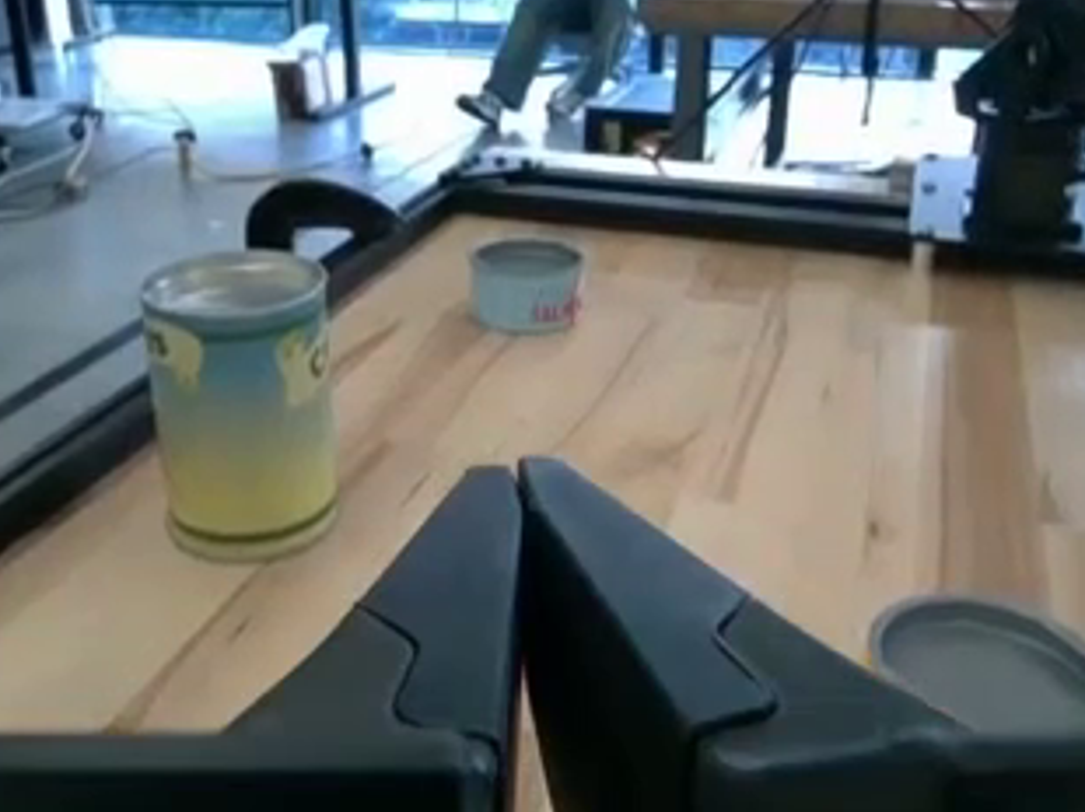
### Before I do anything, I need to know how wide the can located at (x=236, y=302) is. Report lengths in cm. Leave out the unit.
6.3

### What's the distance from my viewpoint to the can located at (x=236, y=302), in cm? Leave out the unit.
39.7

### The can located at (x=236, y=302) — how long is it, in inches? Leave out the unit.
4.5

